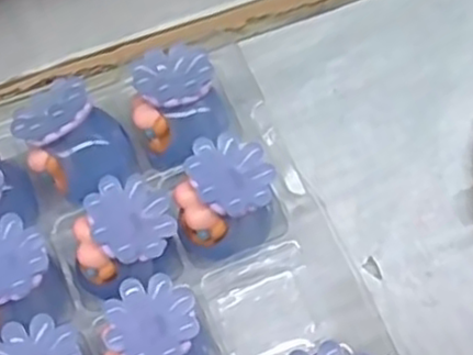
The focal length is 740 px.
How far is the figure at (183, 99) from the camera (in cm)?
32.2
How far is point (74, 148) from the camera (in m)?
0.292
